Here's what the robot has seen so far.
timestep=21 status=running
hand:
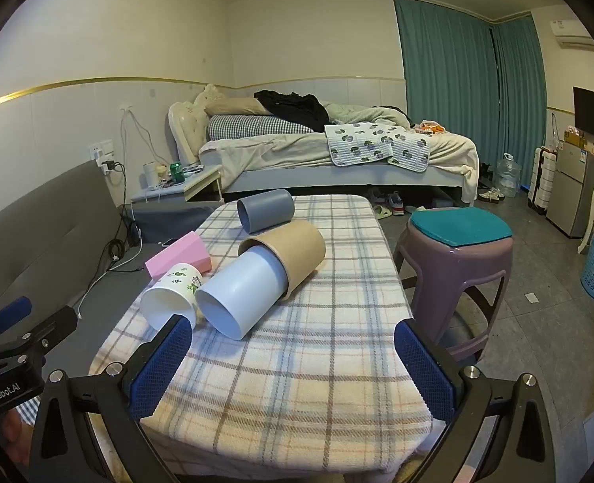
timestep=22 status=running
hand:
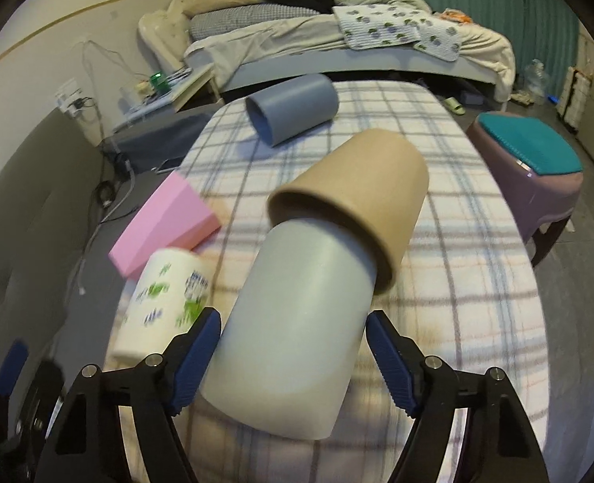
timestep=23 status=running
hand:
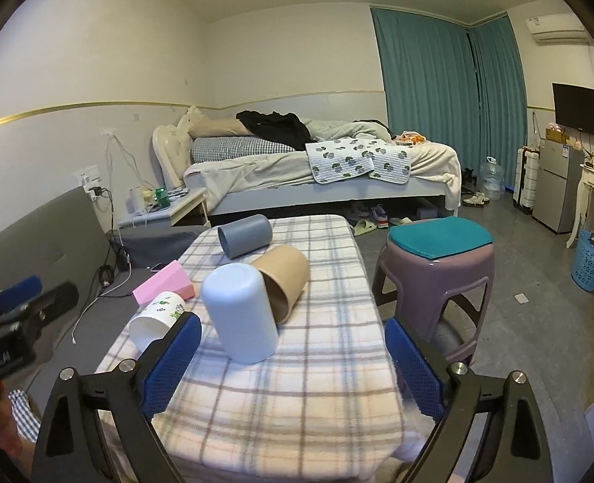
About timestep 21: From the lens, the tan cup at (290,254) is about 279 mm away.
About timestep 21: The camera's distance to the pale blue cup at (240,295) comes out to 232 mm.
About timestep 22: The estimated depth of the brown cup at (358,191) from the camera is 108 mm.
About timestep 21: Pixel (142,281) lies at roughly 699 mm from the camera.
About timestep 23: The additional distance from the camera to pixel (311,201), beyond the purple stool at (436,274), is 1089 mm.
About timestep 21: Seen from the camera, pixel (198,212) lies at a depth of 882 mm.
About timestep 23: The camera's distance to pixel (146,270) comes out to 900 mm.
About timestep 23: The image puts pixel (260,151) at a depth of 1616 mm.
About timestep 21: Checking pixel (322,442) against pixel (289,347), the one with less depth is pixel (322,442).
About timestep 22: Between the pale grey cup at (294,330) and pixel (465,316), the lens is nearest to the pale grey cup at (294,330).
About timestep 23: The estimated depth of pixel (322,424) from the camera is 177 mm.
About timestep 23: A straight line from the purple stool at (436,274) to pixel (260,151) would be 1457 mm long.
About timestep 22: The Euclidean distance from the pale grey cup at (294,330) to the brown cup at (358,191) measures 66 mm.
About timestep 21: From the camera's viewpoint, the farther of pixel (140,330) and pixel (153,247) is pixel (153,247).
